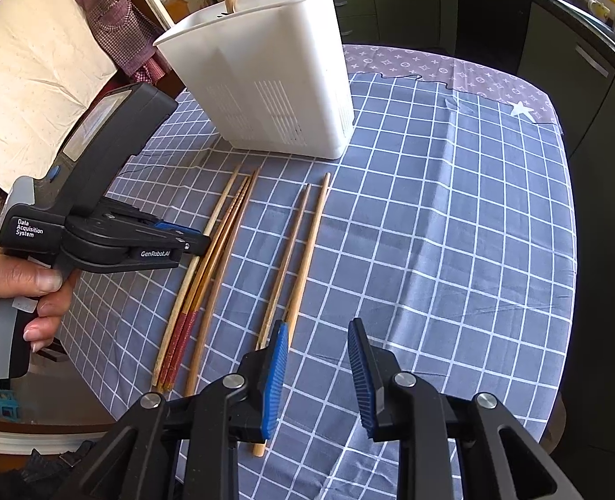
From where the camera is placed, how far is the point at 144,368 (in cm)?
21.8

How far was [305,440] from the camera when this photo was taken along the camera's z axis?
0.164 metres

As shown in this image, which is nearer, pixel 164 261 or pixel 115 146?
pixel 115 146

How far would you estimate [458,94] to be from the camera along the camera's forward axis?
0.248 m

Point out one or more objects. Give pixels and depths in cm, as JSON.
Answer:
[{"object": "holder", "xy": [272, 81], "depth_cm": 17.3}]

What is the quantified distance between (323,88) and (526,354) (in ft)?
0.803

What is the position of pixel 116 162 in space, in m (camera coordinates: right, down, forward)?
(-0.098, -0.046, 0.111)

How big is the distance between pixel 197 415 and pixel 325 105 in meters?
0.202

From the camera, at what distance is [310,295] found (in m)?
0.205

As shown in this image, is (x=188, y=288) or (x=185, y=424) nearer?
(x=185, y=424)

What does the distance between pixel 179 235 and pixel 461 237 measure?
216 millimetres

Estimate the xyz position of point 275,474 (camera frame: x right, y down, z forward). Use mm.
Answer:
(-25, 169, 156)

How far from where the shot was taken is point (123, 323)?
24.4cm

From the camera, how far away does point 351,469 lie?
14.7 cm

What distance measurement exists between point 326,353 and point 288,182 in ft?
0.510

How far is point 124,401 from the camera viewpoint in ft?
0.685

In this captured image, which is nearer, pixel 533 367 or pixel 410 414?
pixel 410 414

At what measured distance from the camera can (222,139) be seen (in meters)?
0.305
